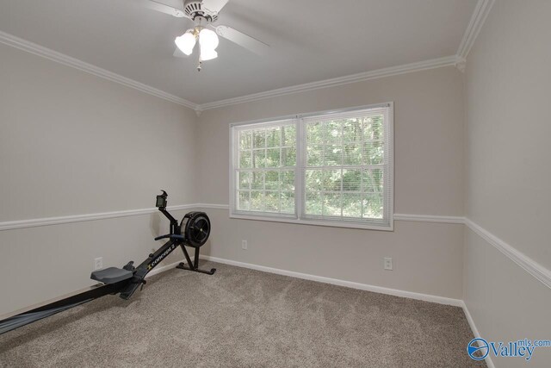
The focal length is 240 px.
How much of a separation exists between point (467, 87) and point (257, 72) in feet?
6.85

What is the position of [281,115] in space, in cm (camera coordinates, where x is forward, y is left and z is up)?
(333, -9, 94)

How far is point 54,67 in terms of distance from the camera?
2.39 m

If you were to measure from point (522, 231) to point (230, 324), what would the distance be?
213 cm

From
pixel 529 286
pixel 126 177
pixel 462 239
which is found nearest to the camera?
pixel 529 286

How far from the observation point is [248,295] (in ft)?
8.84

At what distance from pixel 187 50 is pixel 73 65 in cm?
169

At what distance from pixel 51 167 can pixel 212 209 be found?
2.00 metres

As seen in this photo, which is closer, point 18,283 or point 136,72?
point 18,283

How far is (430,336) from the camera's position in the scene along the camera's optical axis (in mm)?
1967

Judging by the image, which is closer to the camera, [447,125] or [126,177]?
[447,125]

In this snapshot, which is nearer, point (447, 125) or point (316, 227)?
point (447, 125)

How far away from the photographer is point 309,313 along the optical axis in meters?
2.33

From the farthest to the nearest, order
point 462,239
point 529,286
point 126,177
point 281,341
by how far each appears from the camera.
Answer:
point 126,177 → point 462,239 → point 281,341 → point 529,286

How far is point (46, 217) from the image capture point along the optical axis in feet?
7.64

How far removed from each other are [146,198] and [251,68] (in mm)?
2146

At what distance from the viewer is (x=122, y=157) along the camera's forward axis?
297cm

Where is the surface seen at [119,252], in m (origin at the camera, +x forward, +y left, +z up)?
(2.92, 1.88, -0.83)

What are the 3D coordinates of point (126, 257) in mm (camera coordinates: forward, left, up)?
(2994, 1831, -902)

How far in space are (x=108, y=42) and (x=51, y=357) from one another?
2538 millimetres

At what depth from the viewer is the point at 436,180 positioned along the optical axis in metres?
2.50

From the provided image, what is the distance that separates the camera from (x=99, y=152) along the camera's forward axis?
274 cm

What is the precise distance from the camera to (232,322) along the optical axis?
2176 mm
